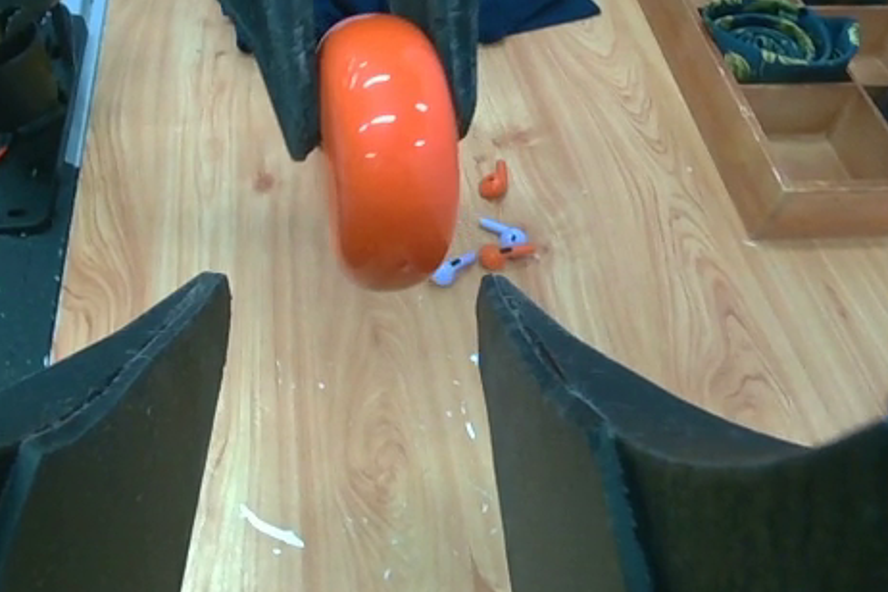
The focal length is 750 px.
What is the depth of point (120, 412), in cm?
8.6
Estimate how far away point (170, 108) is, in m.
0.51
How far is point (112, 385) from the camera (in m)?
0.09
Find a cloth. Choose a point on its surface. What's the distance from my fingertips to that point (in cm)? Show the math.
Where the fingertips would meet: at (351, 293), depth ≈ 14.9 cm
Cloth: at (760, 31), depth ≈ 53.2 cm
Ahead = object depth − fingertip depth = 53.2 − 14.9 = 38.3 cm
Right of the fingertips ≈ 27.6 cm
Down from the fingertips ≈ -13.7 cm
Straight-line distance = √(ahead² + right² + down²) = √(38.3² + 27.6² + (-13.7)²) = 49.2 cm
